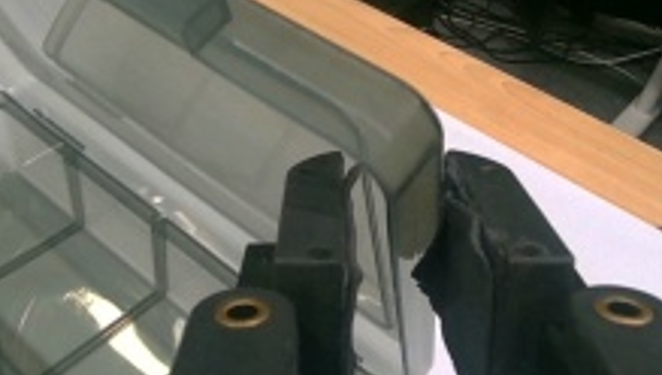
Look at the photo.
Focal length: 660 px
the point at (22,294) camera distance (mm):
239
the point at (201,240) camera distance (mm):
218
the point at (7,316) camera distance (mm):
232
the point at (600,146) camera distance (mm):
390
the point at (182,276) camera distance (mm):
230
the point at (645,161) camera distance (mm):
385
